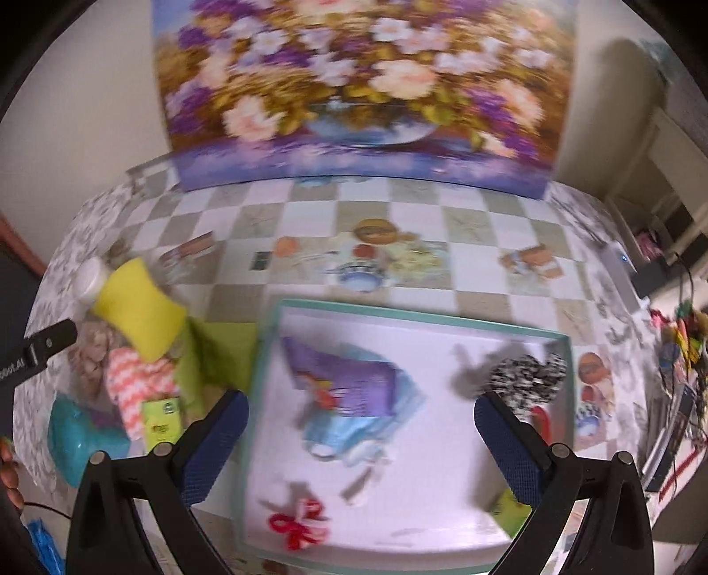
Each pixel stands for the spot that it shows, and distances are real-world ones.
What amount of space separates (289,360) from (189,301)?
17.6 cm

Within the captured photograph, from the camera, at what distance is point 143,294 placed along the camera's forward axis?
0.204 meters

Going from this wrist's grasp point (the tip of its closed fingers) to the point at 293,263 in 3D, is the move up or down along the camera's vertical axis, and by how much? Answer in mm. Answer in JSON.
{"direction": "up", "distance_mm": 88}

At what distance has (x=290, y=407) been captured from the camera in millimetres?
223

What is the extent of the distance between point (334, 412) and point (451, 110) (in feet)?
1.187

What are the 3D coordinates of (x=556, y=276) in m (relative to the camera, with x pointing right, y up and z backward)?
(0.254, 0.045, -0.279)

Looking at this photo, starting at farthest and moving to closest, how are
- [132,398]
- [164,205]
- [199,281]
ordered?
[164,205] → [199,281] → [132,398]

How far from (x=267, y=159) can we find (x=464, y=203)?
27.8 cm

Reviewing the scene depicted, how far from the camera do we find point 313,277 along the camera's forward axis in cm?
27.9

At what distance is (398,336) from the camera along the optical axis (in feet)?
0.813

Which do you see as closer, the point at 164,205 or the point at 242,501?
the point at 242,501

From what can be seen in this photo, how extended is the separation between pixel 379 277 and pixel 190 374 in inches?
7.93

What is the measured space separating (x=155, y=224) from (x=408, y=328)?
1.346 feet

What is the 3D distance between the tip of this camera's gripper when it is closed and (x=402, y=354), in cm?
11.9

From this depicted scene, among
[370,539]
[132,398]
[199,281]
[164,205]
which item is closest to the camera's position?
[370,539]

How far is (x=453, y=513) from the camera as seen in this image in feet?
0.591

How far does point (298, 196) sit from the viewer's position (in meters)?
0.331

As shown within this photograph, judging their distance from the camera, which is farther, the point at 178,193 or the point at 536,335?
the point at 178,193

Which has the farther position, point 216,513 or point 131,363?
point 131,363

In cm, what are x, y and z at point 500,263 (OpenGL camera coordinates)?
(16.7, 5.6, -28.5)

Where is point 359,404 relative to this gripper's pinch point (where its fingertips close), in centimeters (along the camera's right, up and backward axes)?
(0.0, -2.7, -5.1)

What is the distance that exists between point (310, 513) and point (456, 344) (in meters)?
0.197

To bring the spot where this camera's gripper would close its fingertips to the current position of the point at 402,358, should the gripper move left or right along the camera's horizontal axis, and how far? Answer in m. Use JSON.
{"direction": "right", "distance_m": 0.039}

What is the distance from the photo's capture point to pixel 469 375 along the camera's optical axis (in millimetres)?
232

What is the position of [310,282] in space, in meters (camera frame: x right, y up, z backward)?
(-0.049, 0.030, -0.277)

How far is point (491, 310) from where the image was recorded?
0.262m

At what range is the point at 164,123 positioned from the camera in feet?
0.841
